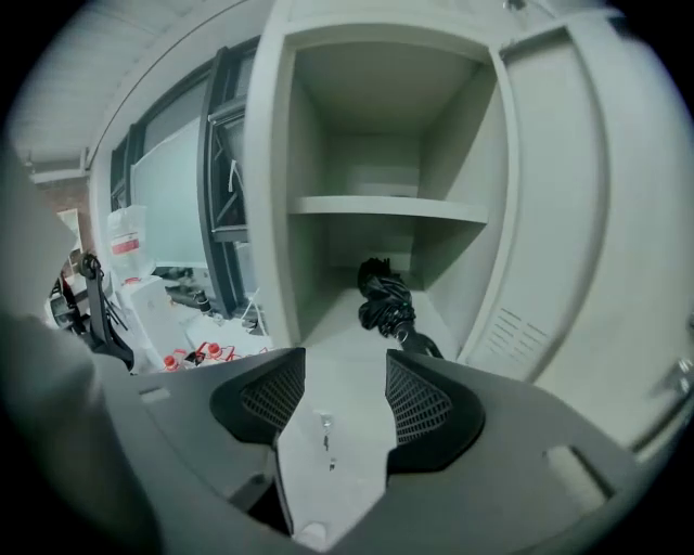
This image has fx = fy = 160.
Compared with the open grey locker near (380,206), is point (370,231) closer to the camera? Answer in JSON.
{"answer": false}

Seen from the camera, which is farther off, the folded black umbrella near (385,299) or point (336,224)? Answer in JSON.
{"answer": "point (336,224)"}

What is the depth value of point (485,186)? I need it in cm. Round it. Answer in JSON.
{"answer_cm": 17}

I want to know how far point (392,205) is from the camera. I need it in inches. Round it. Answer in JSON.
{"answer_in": 7}

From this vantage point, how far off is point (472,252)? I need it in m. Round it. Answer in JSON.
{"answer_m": 0.21}

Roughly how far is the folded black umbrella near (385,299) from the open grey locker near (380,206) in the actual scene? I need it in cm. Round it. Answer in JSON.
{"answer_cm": 14}

